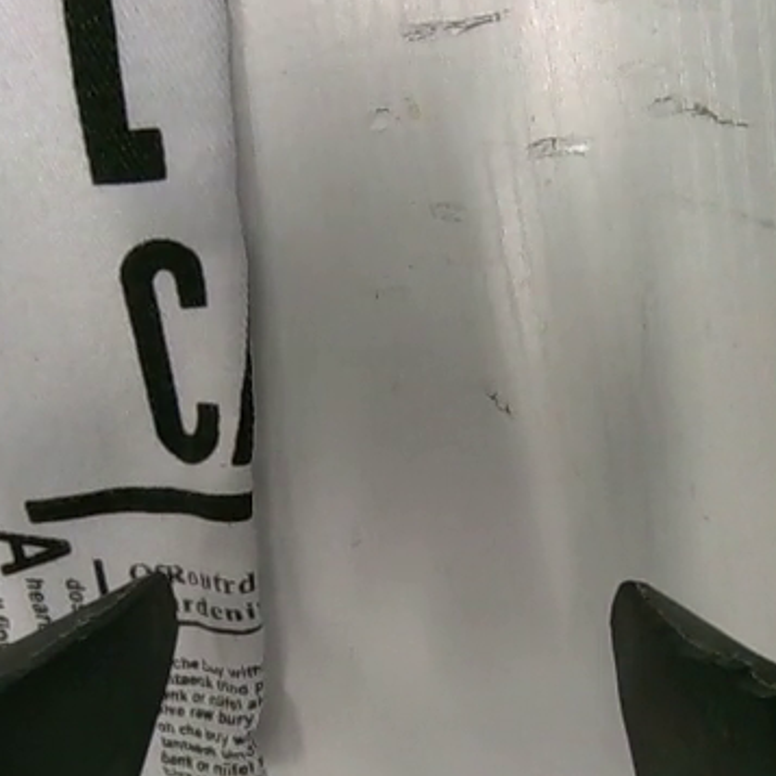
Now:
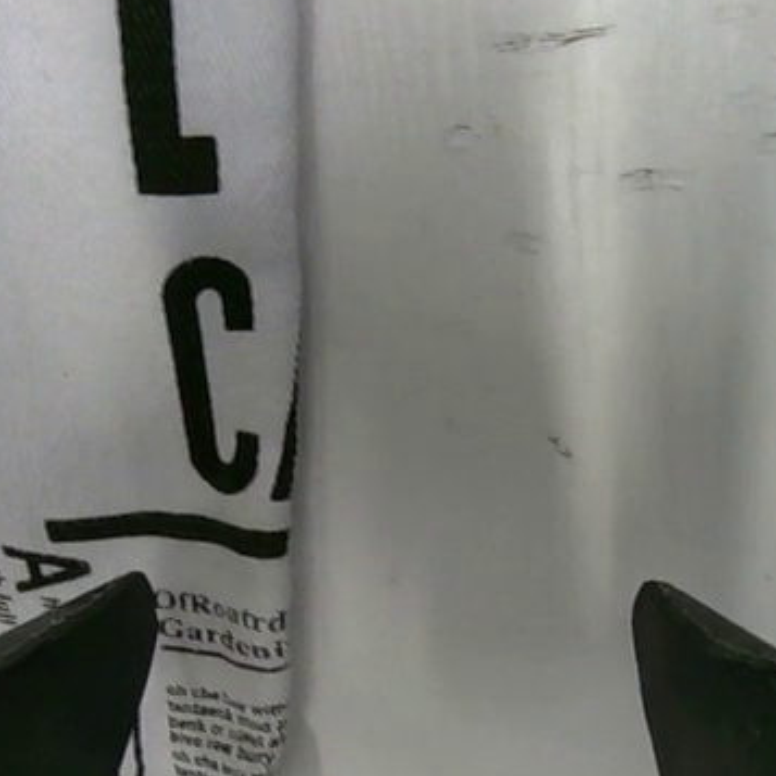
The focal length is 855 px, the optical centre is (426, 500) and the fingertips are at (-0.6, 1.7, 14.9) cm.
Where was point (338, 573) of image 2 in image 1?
[301, 533]
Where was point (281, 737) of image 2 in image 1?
[259, 699]
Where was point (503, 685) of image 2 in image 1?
[466, 638]
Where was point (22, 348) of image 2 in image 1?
out of view
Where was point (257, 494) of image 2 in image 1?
[219, 461]
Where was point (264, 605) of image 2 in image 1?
[233, 568]
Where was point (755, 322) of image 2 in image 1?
[666, 274]
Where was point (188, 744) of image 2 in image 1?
[171, 715]
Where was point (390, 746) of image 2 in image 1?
[364, 703]
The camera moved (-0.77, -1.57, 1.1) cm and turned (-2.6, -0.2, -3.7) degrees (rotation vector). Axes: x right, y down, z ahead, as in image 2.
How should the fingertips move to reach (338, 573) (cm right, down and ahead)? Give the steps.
Match in image 1: (301, 533)
Lens distortion: small
Corrected for the turn = (301, 533) rotated by (2.6, 0.2, 3.7) degrees = (303, 486)
Parallax in y = 486 - 573 = -87 px
Pixels from centre = 486 - 500 = -14 px
Depth = (focal length · move down - pixels from centre · move ahead) / parallax = (855 · (-1.57) - (-14) · 1.1) / (-87) = (-1342.35 - (-15.4)) / (-87) = -1326.95 / (-87) = 15.3 cm
Right of the camera = (x - centre x) · depth / focal length = (338 - 426) · 15.3 / 855 = -1.6 cm
Down from the camera = (y - centre y) · depth / focal length = (573 - 500) · 15.3 / 855 = 1.3 cm
Offset = (right, down, depth) - fingertips = (-1.6, 1.3, 15.3) - (-0.6, 1.7, 14.9) = (-1.0, -0.4, 0.4) cm
Between the fingers? yes
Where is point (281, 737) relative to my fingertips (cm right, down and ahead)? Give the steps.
Match in image 1: (259, 699)
Lens distortion: small
Corrected for the turn = (259, 699) rotated by (2.6, 0.2, 3.7) degrees = (252, 647)
Parallax in y = 647 - 737 = -90 px
Pixels from centre = 647 - 500 = 147 px
Depth = (focal length · move down - pixels from centre · move ahead) / parallax = (855 · (-1.57) - 147 · 1.1) / (-90) = (-1342.35 - 161.7) / (-90) = -1504.05 / (-90) = 16.7 cm
Right of the camera = (x - centre x) · depth / focal length = (281 - 426) · 16.7 / 855 = -2.8 cm
Down from the camera = (y - centre y) · depth / focal length = (737 - 500) · 16.7 / 855 = 4.6 cm
Offset = (right, down, depth) - fingertips = (-2.8, 4.6, 16.7) - (-0.6, 1.7, 14.9) = (-2.2, 2.9, 1.8) cm
Between the fingers? no
